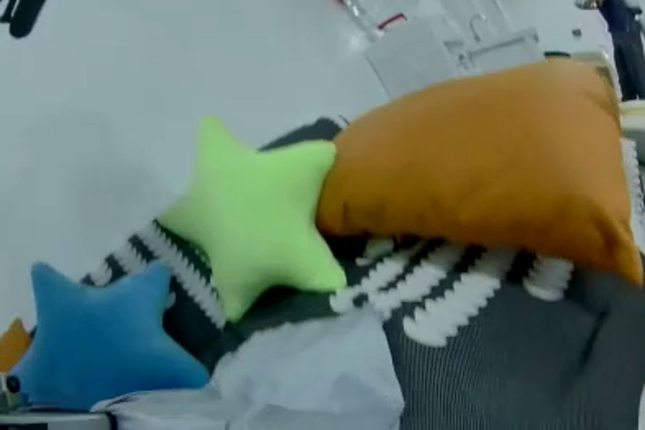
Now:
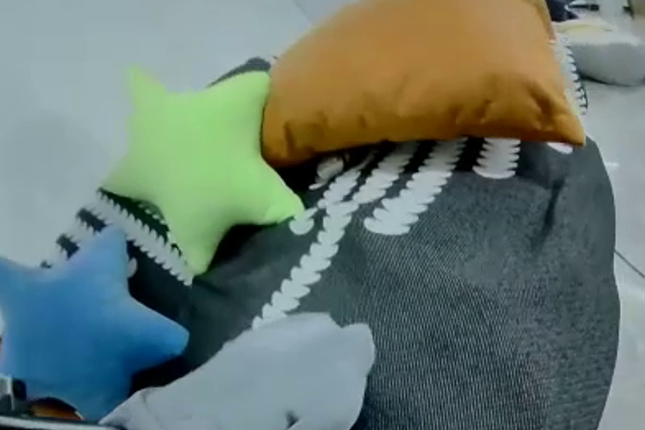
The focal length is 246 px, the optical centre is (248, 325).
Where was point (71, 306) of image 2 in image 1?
[104, 329]
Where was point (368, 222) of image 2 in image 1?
[407, 323]
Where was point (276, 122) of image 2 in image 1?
[336, 198]
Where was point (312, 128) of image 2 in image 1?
[371, 213]
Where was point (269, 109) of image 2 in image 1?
[331, 183]
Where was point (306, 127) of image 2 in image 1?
[364, 210]
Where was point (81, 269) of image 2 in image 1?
[122, 293]
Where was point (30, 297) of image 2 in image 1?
[67, 310]
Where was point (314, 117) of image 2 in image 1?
[375, 203]
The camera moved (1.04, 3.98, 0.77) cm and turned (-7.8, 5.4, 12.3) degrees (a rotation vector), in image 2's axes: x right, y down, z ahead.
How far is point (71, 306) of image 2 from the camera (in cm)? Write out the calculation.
Match in image 1: (104, 329)
Lens distortion: too large to triangulate
Depth by eye: about 31.6 cm
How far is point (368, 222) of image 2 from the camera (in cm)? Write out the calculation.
Match in image 1: (407, 323)
Lens distortion: too large to triangulate
Depth by eye: about 22.8 cm
